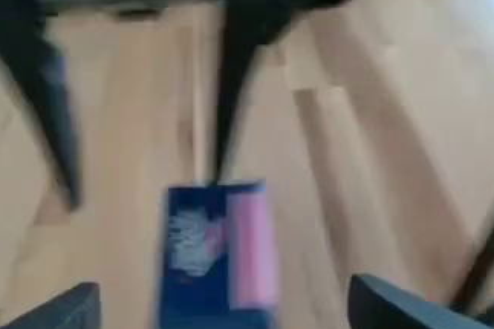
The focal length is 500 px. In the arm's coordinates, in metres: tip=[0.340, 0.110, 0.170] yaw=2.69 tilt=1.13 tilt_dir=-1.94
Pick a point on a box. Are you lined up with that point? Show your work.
Box: at (213, 294)
Spot straight below the gripper: below the image
Error right in the image ≈ -0.007 m
Error up in the image ≈ 0.038 m
Image right, in the arm's axes = (cos(yaw), sin(yaw)) = (cos(2.69), sin(2.69)) = (-0.900, 0.436)
Image up, in the arm's axes = (-sin(yaw), cos(yaw)) = (-0.436, -0.900)
Move = error right × image right + error up × image up = -0.007 × (-0.900, 0.436) + 0.038 × (-0.436, -0.900) = (-0.010, -0.037) m
Target = tip + move = (0.340, 0.110) + (-0.010, -0.037) = (0.330, 0.073) m
Distance to move = √((-0.010)² + (-0.037)²) = 0.038 m
Lined up (within 0.02 m)? 0.038 ≥ 0.02, so no
